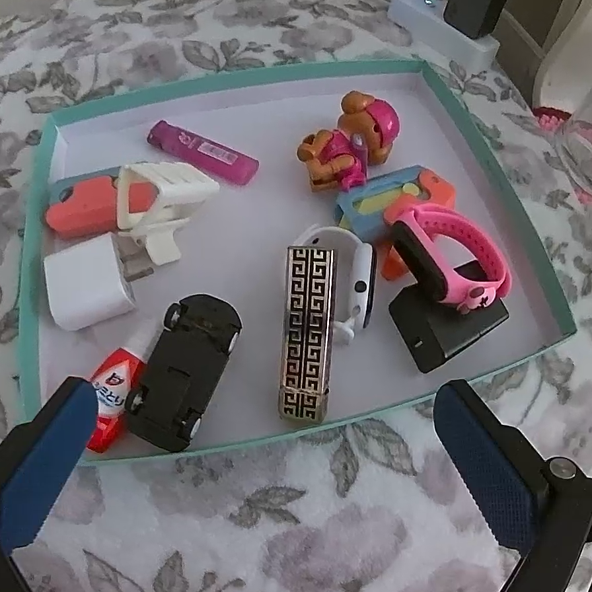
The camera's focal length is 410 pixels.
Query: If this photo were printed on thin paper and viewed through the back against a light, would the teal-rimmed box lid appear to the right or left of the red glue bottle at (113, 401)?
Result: left
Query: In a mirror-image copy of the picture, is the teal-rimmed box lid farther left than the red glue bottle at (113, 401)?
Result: yes
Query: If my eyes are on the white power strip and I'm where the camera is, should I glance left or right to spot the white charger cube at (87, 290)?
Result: left
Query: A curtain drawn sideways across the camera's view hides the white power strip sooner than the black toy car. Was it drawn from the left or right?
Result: right
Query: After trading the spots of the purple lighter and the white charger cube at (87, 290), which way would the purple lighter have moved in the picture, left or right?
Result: left
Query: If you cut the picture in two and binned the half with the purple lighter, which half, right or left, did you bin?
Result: left
